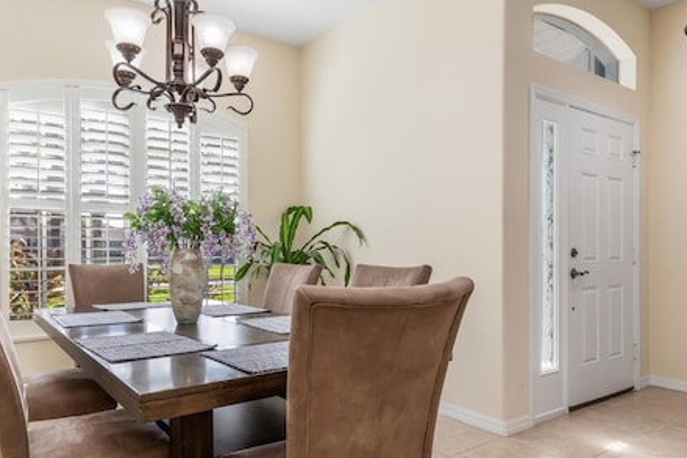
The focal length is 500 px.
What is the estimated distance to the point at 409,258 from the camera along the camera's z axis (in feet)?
12.1

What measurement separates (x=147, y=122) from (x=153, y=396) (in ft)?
10.6

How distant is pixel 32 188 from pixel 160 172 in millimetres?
903

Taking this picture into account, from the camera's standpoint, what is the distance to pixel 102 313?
253 centimetres

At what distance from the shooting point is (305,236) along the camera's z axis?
4.79 meters

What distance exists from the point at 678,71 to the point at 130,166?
4.34 m

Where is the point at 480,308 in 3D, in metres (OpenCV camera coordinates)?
(0.86, 0.51, 3.18)

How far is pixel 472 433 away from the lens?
302 centimetres

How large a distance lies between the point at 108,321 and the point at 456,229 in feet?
7.12

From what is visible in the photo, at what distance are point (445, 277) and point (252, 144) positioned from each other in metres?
2.21

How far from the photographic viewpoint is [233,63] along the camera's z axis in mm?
2608

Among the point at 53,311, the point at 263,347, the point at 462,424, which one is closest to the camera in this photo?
the point at 263,347

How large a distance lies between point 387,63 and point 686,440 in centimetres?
319

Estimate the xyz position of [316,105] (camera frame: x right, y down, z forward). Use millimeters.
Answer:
(-259, -1148, 4765)

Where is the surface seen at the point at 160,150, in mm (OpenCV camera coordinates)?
(-1471, -620, 4020)

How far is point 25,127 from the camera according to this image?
3470 millimetres

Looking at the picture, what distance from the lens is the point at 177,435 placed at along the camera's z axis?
143cm

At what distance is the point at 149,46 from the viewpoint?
13.1ft

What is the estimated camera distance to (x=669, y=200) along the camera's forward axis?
411 cm

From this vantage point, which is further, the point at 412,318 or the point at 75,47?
the point at 75,47

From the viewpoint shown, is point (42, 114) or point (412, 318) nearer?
point (412, 318)

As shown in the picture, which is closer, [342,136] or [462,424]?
[462,424]

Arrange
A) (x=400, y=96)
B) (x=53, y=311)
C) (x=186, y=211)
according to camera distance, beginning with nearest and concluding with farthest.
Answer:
1. (x=186, y=211)
2. (x=53, y=311)
3. (x=400, y=96)
